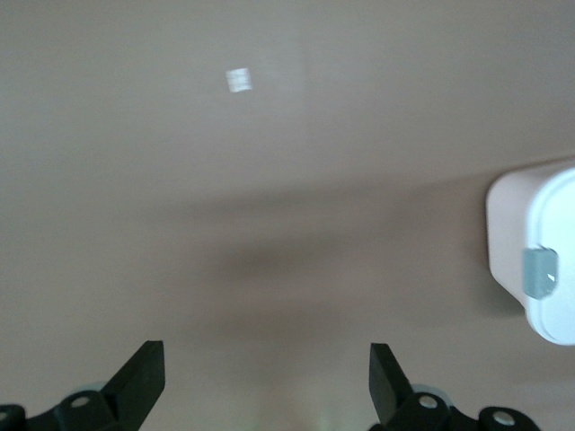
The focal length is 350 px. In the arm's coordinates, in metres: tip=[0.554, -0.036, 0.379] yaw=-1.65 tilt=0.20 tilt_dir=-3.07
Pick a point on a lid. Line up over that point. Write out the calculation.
Lid: pixel (550, 253)
Going straight down, the gripper lands at: (275, 194)
Error right in the picture: about 0.328 m
Error up in the picture: about -0.057 m
Picture right, in the arm's axes = (cos(yaw), sin(yaw)) = (cos(-1.65), sin(-1.65)) = (-0.079, -0.997)
Picture up, in the arm's axes = (-sin(yaw), cos(yaw)) = (0.997, -0.079)
Move = error right * picture right + error up * picture up = 0.328 * (-0.079, -0.997) + (-0.057) * (0.997, -0.079) = (-0.083, -0.323) m
Goal = tip + move = (0.554, -0.036) + (-0.083, -0.323) = (0.471, -0.359) m
Length of the move = sqrt((-0.083)^2 + (-0.323)^2) = 0.333 m
Lined up before the move (within 0.02 m)? 0.333 >= 0.02, so no
